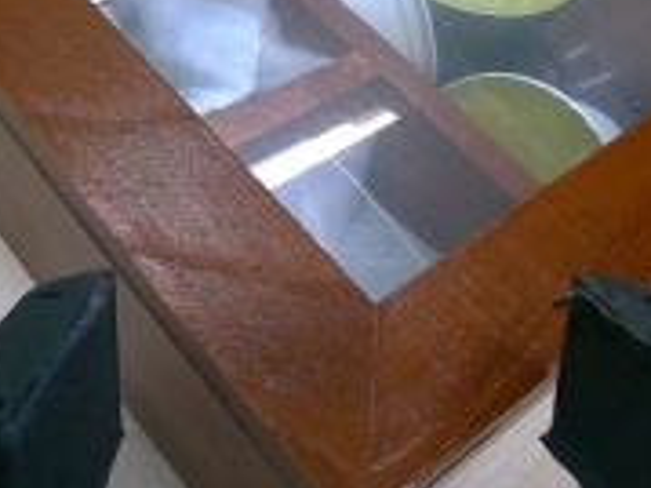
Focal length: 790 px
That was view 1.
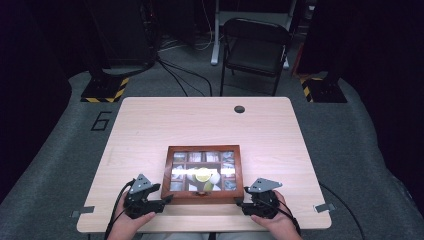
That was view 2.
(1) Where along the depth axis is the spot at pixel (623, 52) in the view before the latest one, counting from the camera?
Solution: About 17.3 centimeters
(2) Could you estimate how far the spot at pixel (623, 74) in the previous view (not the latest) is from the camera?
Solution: About 16.8 centimeters
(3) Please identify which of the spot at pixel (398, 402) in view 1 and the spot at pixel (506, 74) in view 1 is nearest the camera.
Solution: The spot at pixel (398, 402) in view 1
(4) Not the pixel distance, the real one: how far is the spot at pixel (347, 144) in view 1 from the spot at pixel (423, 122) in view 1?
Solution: About 1.5 centimeters
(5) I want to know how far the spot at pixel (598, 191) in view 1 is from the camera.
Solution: About 12.9 centimeters
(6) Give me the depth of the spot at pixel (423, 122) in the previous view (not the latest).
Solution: About 14.6 centimeters
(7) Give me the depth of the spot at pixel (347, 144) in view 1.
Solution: About 14.2 centimeters
